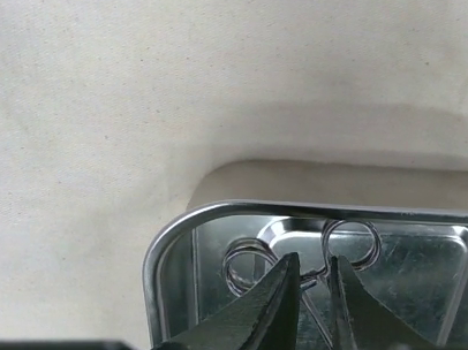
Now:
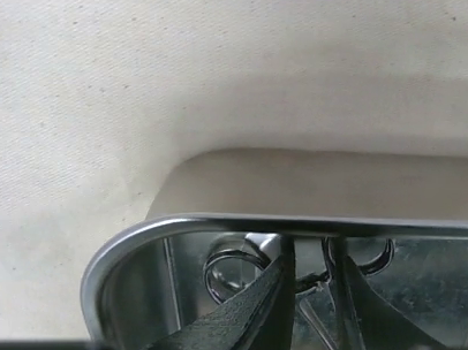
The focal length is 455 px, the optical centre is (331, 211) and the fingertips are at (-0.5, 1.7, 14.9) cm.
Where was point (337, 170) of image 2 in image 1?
[339, 177]
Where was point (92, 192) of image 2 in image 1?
[140, 193]
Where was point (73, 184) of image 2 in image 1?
[125, 186]
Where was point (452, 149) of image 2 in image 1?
[427, 162]
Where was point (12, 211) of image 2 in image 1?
[72, 207]
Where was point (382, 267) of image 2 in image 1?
[370, 263]
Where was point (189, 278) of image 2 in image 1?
[211, 271]
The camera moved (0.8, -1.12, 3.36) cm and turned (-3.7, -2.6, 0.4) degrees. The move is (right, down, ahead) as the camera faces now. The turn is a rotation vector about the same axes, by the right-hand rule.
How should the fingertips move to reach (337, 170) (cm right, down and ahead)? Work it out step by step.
Same point in image 1: (339, 177)
Lens distortion: small
Without the rotation = (339, 177) rotated by (3.7, 2.6, -0.4) degrees = (359, 147)
Parallax in y = 147 − 170 = -23 px
Pixels from centre = 147 − 211 = -64 px
Depth = (focal length × move down − pixels from centre × move ahead) / parallax = (455 × (-1.12) − (-64) × 3.36) / (-23) = (-509.6 − (-215.04)) / (-23) = -294.56 / (-23) = 12.8 cm
Right of the camera = (x − centre x) × depth / focal length = (337 − 331) × 12.8 / 455 = 0.2 cm
Down from the camera = (y − centre y) × depth / focal length = (170 − 211) × 12.8 / 455 = -1.2 cm
Offset = (right, down, depth) − fingertips = (0.2, -1.2, 12.8) − (-0.5, 1.7, 14.9) = (0.7, -2.9, -2.1) cm
Is that point where the fingertips would close? no
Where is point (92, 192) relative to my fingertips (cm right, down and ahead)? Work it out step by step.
Same point in image 1: (140, 193)
Lens distortion: small
Without the rotation = (140, 193) rotated by (3.7, 2.6, -0.4) degrees = (163, 165)
Parallax in x = 163 − 92 = 71 px
Pixels from centre = 163 − 331 = -168 px
Depth = (focal length × move right − pixels from centre × move ahead) / parallax = (455 × 0.8 − (-168) × 3.36) / 71 = (364 − (-564.48)) / 71 = 928.48 / 71 = 13.1 cm
Right of the camera = (x − centre x) × depth / focal length = (92 − 331) × 13.1 / 455 = -6.9 cm
Down from the camera = (y − centre y) × depth / focal length = (192 − 211) × 13.1 / 455 = -0.5 cm
Offset = (right, down, depth) − fingertips = (-6.9, -0.5, 13.1) − (-0.5, 1.7, 14.9) = (-6.4, -2.2, -1.8) cm
Is that point where the fingertips would close? no
